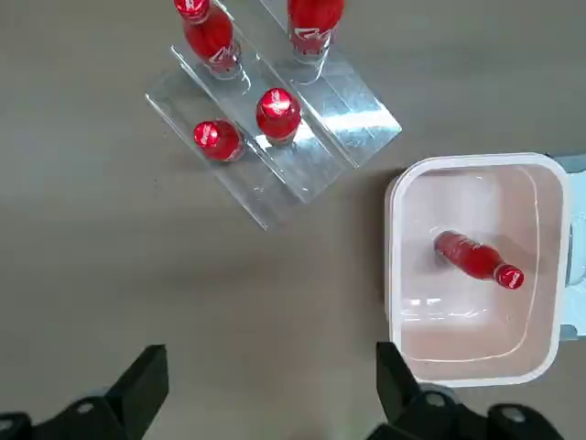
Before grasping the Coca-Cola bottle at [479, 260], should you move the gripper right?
Yep.
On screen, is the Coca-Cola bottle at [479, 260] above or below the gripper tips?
In the picture, the Coca-Cola bottle at [479, 260] is above the gripper tips.
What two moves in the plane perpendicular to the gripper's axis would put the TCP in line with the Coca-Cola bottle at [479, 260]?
It's 26.6 centimetres to the right and 3.9 centimetres down.
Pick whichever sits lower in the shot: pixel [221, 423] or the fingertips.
In the shot, pixel [221, 423] appears lower than the fingertips.
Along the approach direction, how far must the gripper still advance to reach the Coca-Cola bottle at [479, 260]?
33.5 centimetres ahead.
